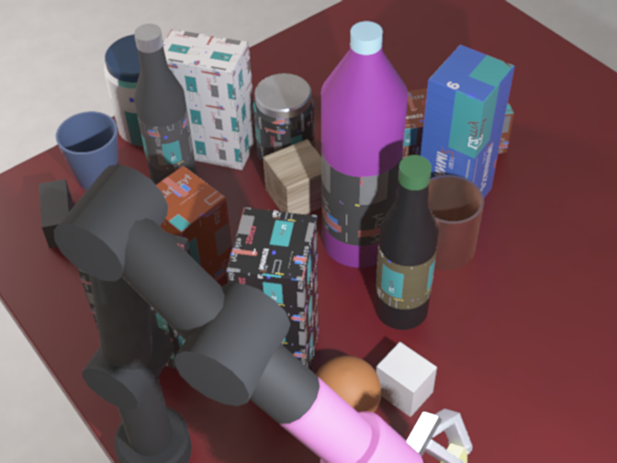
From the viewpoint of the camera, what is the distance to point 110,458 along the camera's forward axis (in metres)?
0.983

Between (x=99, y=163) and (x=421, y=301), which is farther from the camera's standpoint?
(x=99, y=163)

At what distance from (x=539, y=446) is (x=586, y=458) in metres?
0.046

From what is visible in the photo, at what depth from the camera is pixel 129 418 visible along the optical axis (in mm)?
879

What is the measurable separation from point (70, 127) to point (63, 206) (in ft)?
0.363

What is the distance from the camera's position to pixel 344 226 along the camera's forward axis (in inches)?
42.28

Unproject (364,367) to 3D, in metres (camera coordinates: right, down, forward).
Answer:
(0.056, 0.136, 0.962)

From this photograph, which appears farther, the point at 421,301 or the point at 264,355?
the point at 421,301

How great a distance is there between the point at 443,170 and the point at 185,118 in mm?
312

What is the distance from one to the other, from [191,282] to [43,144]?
1.756 metres

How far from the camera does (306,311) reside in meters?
0.913

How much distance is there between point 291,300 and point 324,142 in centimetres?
20.2

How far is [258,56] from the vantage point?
1.375 m

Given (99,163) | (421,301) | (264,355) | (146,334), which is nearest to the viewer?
(264,355)

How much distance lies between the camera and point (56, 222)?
3.689 feet

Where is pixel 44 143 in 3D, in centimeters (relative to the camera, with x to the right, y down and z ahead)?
(-64.2, -21.3, 229.4)

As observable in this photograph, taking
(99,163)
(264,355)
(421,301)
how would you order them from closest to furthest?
(264,355) → (421,301) → (99,163)

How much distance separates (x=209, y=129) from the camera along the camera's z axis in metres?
1.189

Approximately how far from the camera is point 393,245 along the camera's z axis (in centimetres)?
96.4

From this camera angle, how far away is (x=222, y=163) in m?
1.230

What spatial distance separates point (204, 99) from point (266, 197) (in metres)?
0.146

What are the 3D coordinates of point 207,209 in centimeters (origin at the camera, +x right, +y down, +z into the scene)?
(-10.8, -2.3, 102.2)
